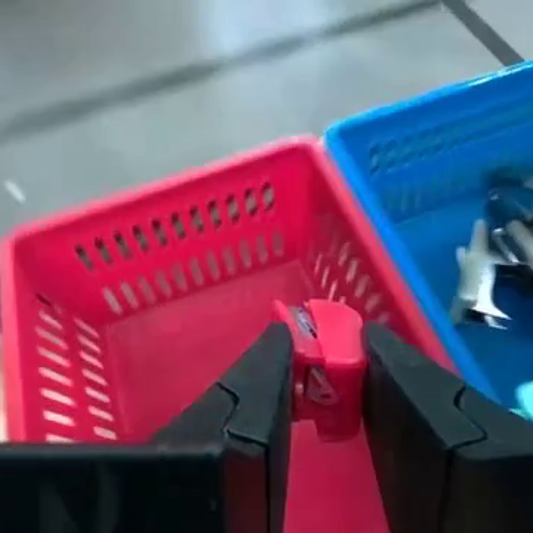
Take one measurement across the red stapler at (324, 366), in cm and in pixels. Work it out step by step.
True size ≈ 3.1 cm
Edge pixels: (317, 299), (333, 440)
Size in the image = √((333 − 317)² + (440 − 299)²) = 142 px
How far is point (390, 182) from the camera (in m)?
0.193
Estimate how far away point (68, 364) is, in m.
0.160
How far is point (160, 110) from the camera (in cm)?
154.1
